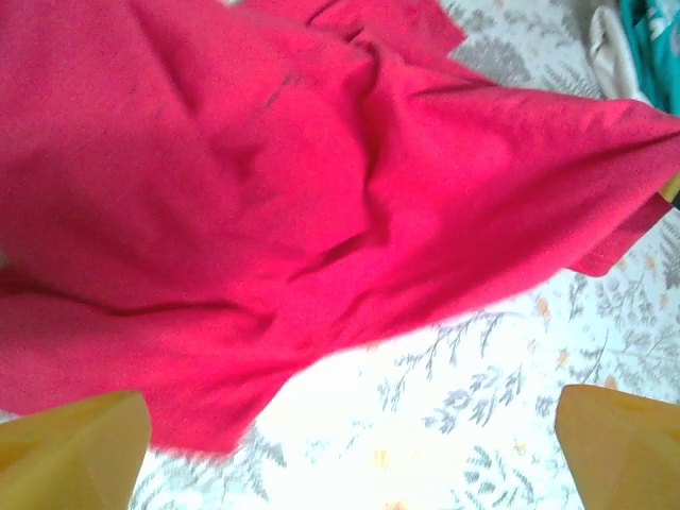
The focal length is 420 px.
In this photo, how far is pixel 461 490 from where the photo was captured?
0.918 feet

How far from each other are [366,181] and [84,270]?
0.177 metres

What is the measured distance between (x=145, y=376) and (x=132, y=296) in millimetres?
41

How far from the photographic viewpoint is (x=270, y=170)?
0.844ft

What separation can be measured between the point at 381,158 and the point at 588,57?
1.255ft

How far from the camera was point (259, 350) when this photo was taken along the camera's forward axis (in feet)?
0.747

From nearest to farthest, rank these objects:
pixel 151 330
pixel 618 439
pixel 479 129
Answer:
pixel 618 439 < pixel 151 330 < pixel 479 129

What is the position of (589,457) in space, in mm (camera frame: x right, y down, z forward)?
(50, 41, 83)

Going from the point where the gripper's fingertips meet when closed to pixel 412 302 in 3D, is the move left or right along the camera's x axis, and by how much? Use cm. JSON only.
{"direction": "right", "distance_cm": 4.3}

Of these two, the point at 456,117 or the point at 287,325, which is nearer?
the point at 287,325

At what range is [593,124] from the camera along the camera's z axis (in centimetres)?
23.3

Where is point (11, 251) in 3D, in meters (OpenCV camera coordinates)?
(-0.157, -0.002, 0.193)

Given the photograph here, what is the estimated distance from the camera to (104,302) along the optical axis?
207 mm

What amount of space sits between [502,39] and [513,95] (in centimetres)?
21.8

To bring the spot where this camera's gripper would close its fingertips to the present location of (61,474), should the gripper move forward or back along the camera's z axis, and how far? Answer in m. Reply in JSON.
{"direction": "back", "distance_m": 0.025}

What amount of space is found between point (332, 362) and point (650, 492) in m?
0.201

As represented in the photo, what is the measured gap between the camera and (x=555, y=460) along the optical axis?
324 mm

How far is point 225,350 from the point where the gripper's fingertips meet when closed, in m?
0.141

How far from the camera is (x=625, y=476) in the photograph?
73 mm

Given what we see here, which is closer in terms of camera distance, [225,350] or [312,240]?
[225,350]

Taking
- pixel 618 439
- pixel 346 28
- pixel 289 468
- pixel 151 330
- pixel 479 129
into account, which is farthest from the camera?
pixel 346 28

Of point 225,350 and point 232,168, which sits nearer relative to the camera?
point 225,350

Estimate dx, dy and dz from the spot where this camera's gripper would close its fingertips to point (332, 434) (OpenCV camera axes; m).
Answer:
(-0.009, 0.073, 0.154)

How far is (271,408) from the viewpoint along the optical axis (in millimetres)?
236

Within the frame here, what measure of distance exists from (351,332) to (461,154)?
0.134 metres

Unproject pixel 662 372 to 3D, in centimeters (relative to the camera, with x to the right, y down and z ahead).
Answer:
(32.4, 11.9, 41.6)

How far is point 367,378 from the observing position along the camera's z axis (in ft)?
0.874
